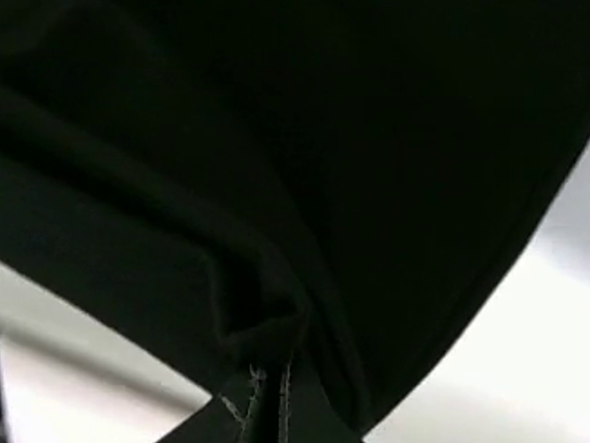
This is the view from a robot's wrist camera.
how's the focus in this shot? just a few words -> soft and blurry
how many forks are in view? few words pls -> none in view
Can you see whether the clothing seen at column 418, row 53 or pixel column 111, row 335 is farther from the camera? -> Pixel column 111, row 335
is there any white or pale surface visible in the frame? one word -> Yes
